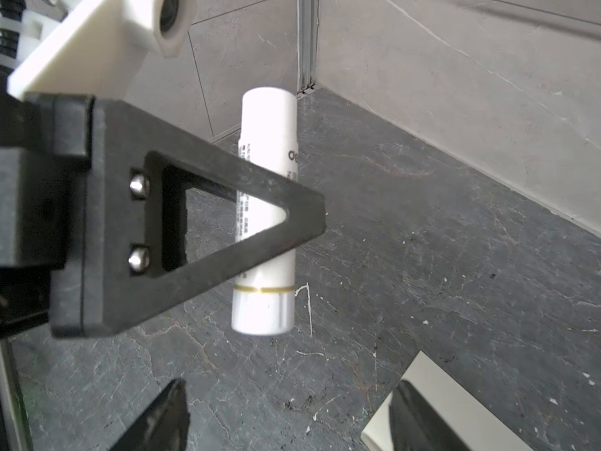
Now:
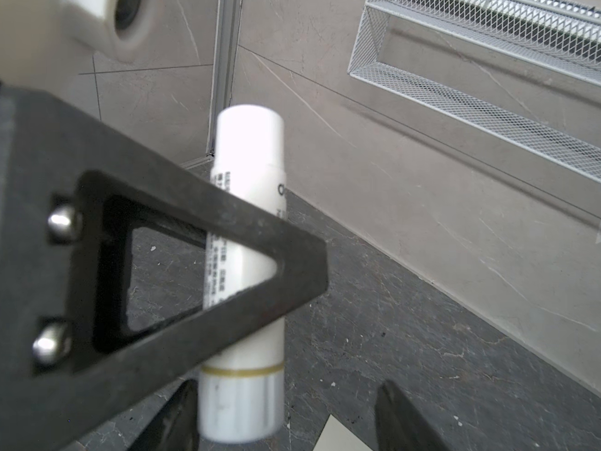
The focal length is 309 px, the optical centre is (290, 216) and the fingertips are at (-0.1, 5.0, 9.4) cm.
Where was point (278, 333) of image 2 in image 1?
[289, 263]
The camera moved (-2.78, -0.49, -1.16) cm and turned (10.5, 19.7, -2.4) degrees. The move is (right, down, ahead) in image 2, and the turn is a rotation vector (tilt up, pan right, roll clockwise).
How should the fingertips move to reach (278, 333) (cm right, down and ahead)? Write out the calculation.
Same point in image 1: (289, 263)
Lens distortion: small
With the camera's turn undone = (289, 263) rotated by (-10.5, -19.7, 2.4) degrees = (172, 327)
Parallax in x = 172 - 278 = -106 px
Pixels from centre = 172 - 290 = -118 px
Depth = (focal length * move right - pixels from centre * move ahead) / parallax = (309 * (-2.78) - (-118) * (-1.16)) / (-106) = (-859.02 - 136.88) / (-106) = -995.9 / (-106) = 9.4 cm
Right of the camera: about -0.4 cm
Down from the camera: about 3.3 cm
From the fingertips = (right, down, depth) - fingertips = (-0.4, 3.3, 9.4) - (-0.1, 5.0, 9.4) = (-0.3, -1.7, 0.0) cm
Is that point where the fingertips would close? maybe
